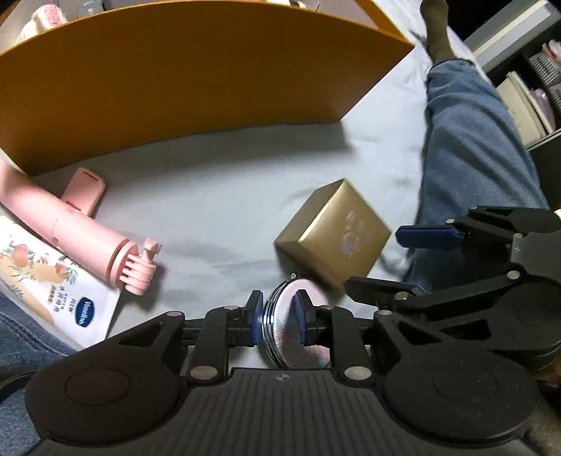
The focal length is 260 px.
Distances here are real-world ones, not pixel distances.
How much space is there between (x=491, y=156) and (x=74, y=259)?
0.371 metres

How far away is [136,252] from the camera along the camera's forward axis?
13.7 centimetres

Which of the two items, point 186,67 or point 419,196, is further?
point 419,196

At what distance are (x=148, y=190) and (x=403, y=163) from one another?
0.261m

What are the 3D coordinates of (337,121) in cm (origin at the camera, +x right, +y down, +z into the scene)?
(5.4, -10.6, 23.8)

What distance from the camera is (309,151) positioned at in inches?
8.76

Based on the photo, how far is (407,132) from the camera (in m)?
0.288

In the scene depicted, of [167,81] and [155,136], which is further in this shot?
[155,136]

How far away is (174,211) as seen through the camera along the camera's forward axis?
0.561 feet

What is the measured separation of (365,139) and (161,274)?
230 millimetres

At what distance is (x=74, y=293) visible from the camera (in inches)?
4.68

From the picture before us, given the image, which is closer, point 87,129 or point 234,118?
point 87,129

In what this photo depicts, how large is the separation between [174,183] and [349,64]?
15.2 centimetres

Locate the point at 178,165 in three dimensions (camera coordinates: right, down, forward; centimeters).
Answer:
(-7.8, -4.8, 18.0)

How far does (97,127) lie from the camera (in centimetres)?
12.9

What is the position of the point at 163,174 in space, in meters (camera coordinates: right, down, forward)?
(-0.088, -0.039, 0.174)

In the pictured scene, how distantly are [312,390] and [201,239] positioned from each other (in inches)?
5.46

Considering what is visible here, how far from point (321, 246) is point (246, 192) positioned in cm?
7.4

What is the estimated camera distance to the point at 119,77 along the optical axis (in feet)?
0.331

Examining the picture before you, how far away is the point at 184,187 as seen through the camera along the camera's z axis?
0.583ft

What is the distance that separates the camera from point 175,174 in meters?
0.177

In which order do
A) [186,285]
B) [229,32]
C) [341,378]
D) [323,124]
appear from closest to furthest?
1. [341,378]
2. [229,32]
3. [186,285]
4. [323,124]

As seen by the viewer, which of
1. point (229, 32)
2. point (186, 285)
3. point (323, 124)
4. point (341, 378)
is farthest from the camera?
point (323, 124)
